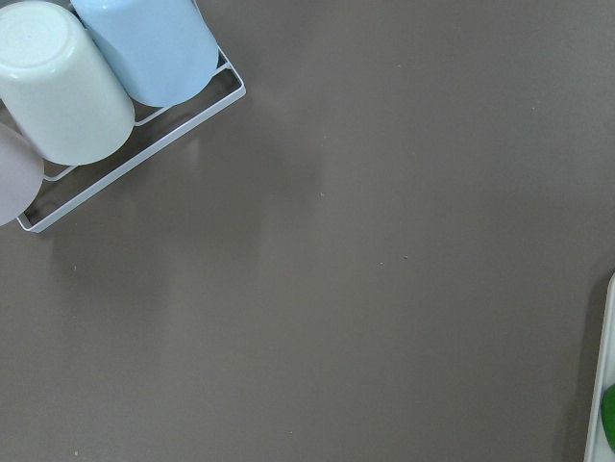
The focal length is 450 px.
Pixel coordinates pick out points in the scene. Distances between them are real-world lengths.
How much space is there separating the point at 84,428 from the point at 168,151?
23.6cm

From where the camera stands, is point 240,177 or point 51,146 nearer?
point 51,146

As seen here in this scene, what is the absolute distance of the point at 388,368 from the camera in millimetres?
360

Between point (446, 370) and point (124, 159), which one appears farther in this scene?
point (124, 159)

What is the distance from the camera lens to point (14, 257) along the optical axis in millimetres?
375

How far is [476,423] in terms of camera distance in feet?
1.16

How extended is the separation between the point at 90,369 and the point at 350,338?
8.37 inches

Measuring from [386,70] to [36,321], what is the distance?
1.198 ft

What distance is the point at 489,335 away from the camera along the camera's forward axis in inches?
14.27

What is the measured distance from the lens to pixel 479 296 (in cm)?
36.8

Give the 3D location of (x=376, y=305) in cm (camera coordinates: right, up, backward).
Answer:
(5.6, -5.9, -36.7)

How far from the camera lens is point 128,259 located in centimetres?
37.5

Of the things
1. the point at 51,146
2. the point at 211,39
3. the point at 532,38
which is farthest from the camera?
the point at 532,38

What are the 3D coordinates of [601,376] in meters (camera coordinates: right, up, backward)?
(0.226, -0.110, -0.343)

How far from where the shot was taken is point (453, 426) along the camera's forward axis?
354mm

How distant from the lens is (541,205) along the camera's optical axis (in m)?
0.38

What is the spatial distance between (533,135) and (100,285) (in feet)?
1.28

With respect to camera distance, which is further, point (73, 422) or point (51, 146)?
point (73, 422)

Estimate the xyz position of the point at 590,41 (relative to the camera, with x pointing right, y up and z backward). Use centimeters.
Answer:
(25.4, 17.2, -39.9)

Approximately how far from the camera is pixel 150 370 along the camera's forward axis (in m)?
0.36

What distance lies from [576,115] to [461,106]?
3.96 inches

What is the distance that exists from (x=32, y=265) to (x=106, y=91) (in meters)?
0.18

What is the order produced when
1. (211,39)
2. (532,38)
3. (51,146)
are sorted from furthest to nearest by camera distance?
(532,38), (211,39), (51,146)
